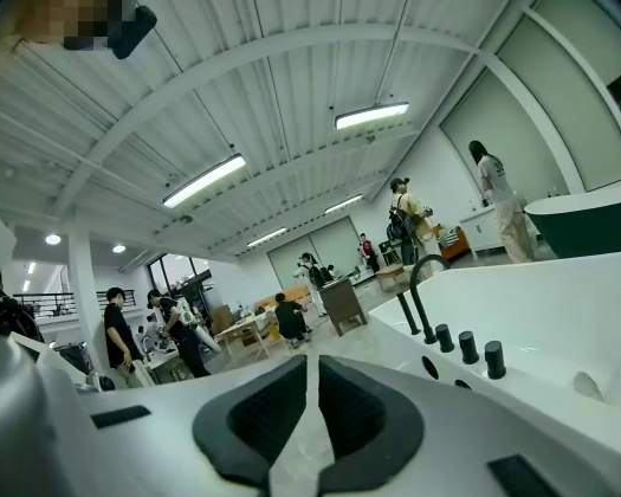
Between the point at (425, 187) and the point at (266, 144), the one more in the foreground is the point at (266, 144).
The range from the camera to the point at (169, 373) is 5.7 ft.
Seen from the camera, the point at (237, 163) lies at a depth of 6.5 ft.
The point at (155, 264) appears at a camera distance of 15.3 ft.
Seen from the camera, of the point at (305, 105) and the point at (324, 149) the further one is the point at (324, 149).
